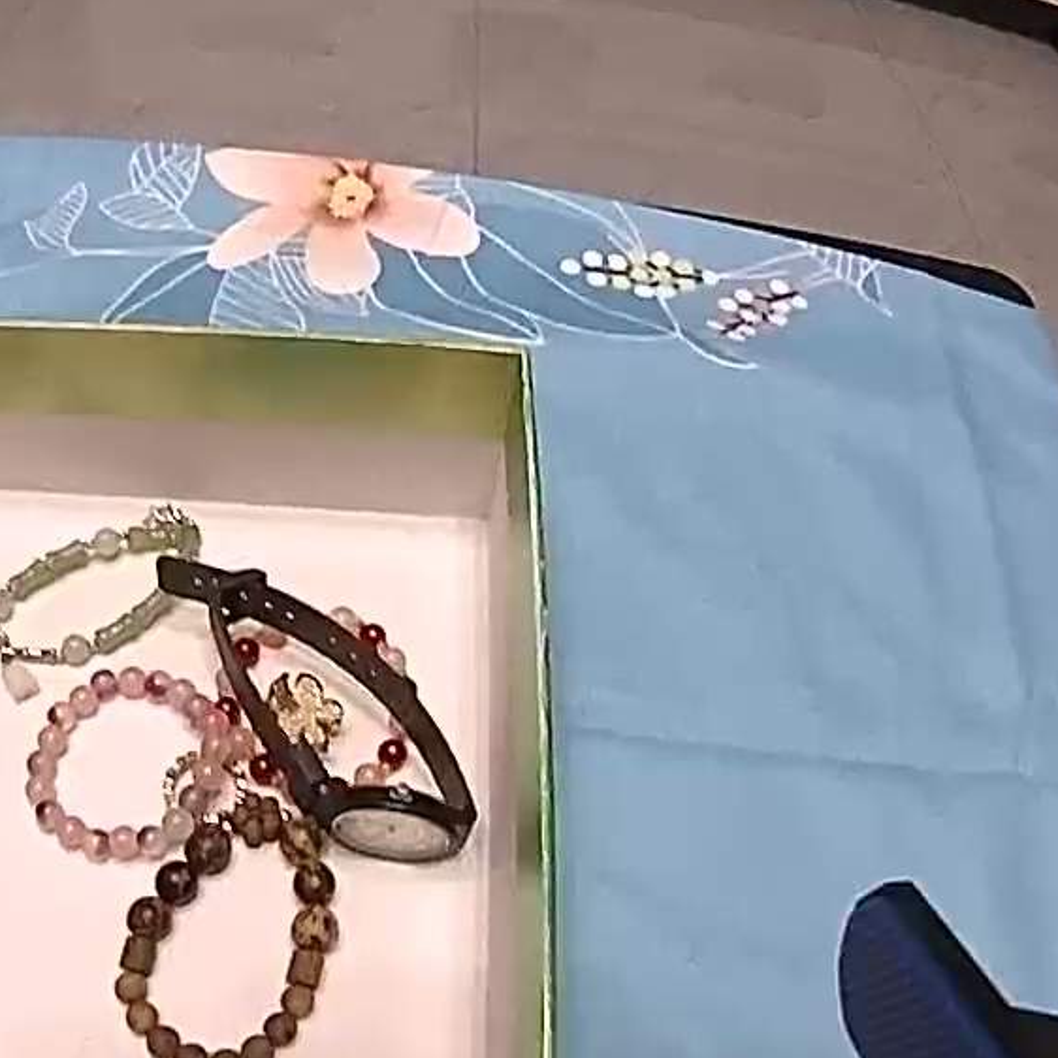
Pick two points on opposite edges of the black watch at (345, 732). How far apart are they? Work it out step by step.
Physical span ≈ 9.0 cm
Endpoints: (245, 568), (423, 861)
Apparent span = √((423 − 245)² + (861 − 568)²) = 343 px
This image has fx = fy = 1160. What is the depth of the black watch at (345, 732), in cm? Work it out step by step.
Depth = focal length × physical span ÷ apparent span = 1160 × 9.0 ÷ 343 = 30.4 cm
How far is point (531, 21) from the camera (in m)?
1.44
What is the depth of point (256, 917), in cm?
28.1
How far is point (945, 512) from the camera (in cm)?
37.4
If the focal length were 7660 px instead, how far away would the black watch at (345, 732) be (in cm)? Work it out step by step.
Depth = focal length × physical span ÷ apparent span = 7660 × 9.0 ÷ 343 = 201.0 cm
